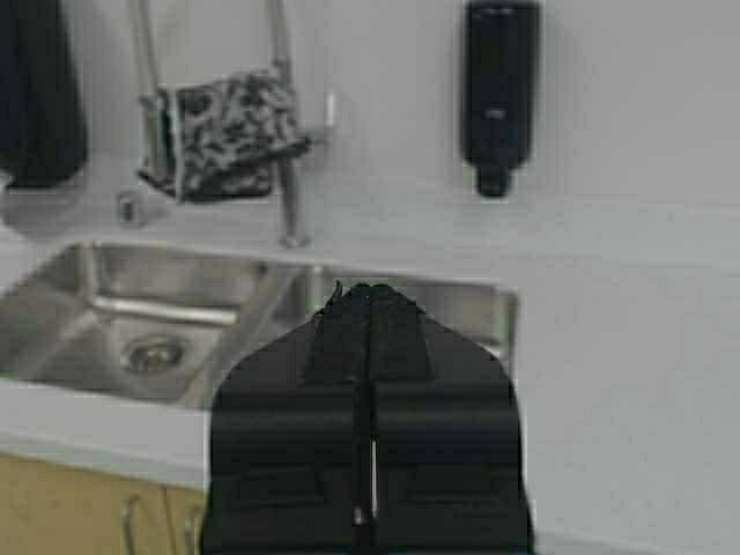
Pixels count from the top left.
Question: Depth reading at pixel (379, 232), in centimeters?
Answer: 118.6 cm

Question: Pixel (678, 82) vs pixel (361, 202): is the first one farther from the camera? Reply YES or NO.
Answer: NO

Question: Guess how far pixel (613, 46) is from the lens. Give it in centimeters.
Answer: 100.6 cm

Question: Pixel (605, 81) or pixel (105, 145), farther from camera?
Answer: pixel (105, 145)

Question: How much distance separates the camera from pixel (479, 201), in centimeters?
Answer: 113.4 cm

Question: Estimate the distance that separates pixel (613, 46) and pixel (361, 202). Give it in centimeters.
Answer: 43.6 cm

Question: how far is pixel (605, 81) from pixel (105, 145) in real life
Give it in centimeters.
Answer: 79.5 cm

